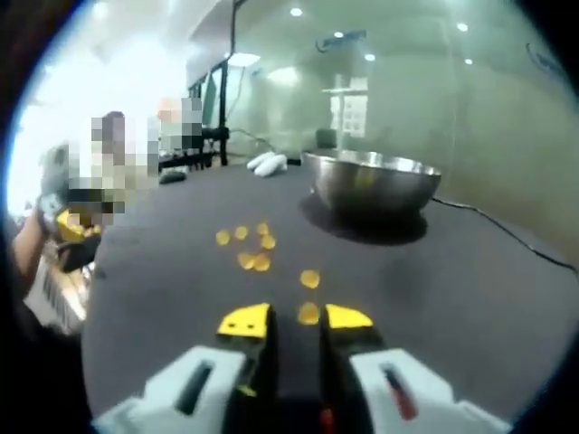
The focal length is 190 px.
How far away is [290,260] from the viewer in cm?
18.1

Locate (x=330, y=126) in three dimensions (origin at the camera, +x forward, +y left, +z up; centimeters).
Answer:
(67.4, -12.6, 36.1)

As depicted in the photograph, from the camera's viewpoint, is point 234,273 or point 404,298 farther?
point 234,273

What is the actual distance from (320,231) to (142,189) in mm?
575

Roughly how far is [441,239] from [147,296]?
35.2cm

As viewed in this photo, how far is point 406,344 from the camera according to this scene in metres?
0.092

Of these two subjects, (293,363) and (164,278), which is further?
(164,278)

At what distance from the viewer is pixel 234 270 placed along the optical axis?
164 mm

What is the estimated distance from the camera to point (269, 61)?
2.540 ft

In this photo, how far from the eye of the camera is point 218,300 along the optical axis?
0.425ft

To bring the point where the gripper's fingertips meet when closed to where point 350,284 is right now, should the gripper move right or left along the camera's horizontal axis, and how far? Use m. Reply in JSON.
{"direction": "right", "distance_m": 0.033}

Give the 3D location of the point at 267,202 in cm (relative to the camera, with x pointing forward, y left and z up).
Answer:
(32.4, 5.4, 2.7)

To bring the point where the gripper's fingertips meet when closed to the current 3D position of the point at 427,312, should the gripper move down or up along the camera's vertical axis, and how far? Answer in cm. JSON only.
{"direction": "down", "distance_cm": 2.0}

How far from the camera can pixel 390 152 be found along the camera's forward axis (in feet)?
1.725

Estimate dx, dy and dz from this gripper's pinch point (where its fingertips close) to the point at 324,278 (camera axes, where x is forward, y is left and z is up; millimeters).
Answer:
(30, -11, 3)

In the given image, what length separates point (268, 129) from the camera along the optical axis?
0.971 metres

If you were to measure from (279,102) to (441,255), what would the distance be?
954mm

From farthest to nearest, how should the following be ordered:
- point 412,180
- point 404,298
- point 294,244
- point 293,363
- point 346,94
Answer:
1. point 346,94
2. point 294,244
3. point 412,180
4. point 404,298
5. point 293,363

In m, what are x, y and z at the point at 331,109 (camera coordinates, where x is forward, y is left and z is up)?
(0.641, -0.128, 0.420)

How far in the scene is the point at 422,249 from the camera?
19.5 centimetres

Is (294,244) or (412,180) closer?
(412,180)

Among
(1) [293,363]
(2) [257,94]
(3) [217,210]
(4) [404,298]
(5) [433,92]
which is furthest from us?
(2) [257,94]

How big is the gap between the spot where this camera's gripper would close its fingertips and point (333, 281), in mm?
33

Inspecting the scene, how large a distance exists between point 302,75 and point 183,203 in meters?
0.739

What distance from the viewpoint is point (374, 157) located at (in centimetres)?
31.9

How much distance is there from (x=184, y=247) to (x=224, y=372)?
0.186 m

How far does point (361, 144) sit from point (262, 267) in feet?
1.917
